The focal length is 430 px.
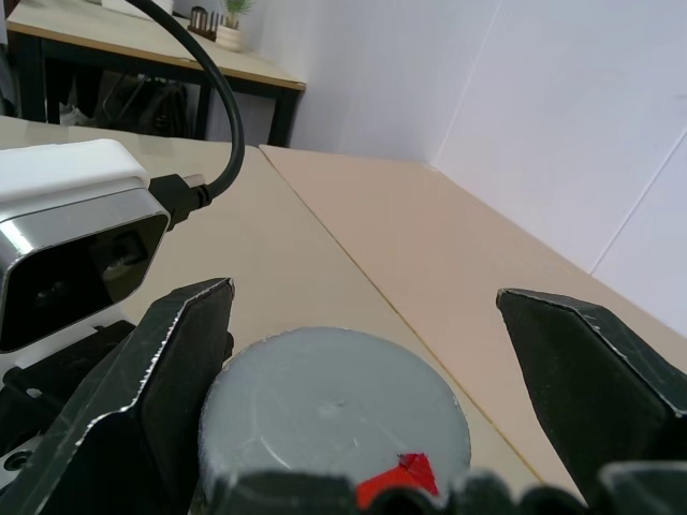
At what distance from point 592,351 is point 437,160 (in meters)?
0.850

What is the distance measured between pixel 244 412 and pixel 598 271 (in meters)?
0.674

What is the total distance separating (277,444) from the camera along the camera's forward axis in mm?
64

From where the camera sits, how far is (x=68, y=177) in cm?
10.2

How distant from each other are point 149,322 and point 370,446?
4.1 cm

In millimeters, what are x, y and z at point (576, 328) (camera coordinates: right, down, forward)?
(41, 13, 72)

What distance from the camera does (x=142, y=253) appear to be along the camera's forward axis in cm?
12.4

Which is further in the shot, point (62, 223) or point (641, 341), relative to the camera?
point (62, 223)

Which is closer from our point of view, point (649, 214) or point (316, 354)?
point (316, 354)

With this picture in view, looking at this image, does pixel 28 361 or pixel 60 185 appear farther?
pixel 28 361

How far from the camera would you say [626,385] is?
0.062 m

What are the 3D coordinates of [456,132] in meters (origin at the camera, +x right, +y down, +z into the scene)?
(0.233, -0.242, 0.835)

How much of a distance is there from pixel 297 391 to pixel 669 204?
649mm

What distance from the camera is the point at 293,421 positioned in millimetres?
67

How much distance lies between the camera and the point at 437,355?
36.0 cm

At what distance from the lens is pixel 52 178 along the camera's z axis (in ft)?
0.327

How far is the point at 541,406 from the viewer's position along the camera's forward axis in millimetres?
85
